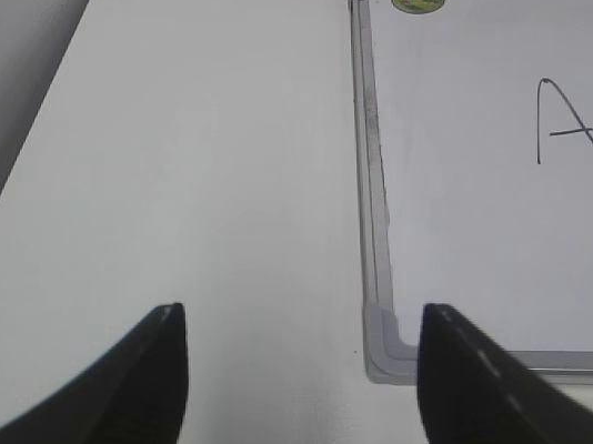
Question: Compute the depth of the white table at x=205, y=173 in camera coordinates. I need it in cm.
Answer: Roughly 44.6 centimeters.

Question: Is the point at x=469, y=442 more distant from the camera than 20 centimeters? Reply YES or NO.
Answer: NO.

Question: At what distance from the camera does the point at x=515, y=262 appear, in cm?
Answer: Roughly 37.7 centimeters.

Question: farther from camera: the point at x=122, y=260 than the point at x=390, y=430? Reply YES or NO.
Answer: YES.

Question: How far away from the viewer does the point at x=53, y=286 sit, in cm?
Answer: Roughly 39.1 centimeters.

